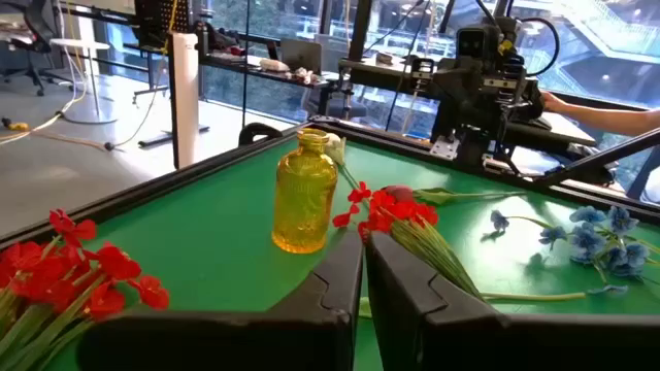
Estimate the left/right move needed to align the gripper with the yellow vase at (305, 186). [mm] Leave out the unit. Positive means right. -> -38
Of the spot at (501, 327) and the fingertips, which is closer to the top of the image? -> The fingertips
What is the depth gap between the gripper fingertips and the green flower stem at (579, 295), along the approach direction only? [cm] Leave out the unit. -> 22.7
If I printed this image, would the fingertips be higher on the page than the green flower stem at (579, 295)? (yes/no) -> Yes
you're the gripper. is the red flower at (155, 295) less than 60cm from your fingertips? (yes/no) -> Yes
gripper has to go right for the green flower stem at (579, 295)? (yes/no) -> Yes
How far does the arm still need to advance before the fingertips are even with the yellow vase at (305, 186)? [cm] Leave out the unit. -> 22.2
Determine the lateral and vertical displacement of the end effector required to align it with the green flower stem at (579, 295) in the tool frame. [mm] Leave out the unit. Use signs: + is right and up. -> 278, -195
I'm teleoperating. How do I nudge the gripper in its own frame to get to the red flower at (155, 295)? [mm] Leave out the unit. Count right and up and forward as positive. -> -157, -120, 129
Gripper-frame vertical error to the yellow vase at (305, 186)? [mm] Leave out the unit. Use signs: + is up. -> -57
